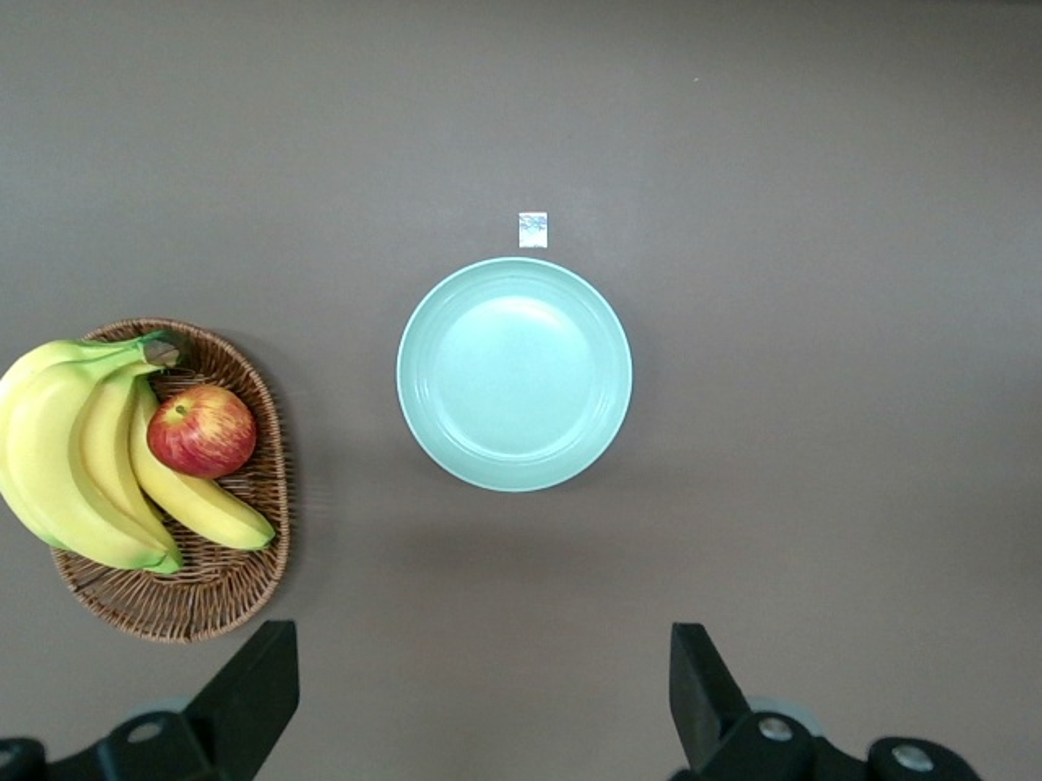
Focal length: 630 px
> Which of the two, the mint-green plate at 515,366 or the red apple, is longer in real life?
the mint-green plate
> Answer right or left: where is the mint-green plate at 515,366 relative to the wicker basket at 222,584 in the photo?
right
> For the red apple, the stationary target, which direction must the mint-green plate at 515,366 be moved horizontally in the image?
left
